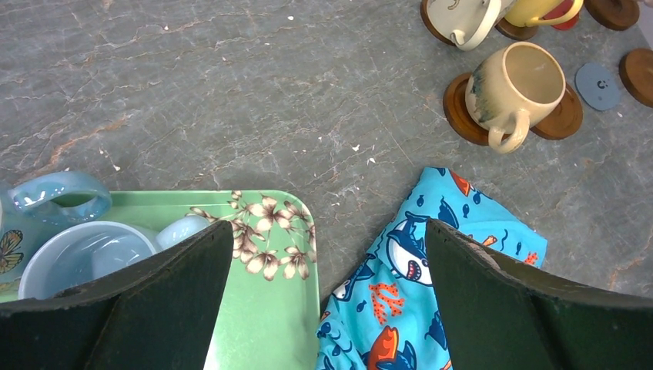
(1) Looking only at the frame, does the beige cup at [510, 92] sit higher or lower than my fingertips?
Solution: In the frame, the beige cup at [510, 92] appears higher than the fingertips.
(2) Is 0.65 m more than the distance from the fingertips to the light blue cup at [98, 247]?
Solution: Yes
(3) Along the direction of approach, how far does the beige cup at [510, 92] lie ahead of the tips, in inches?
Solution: 9.2 in forward.
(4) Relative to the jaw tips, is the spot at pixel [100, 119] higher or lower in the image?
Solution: In the image, the spot at pixel [100, 119] appears higher than the jaw tips.
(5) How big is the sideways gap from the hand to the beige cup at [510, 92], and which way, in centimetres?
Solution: 20.3 cm right, more or less.
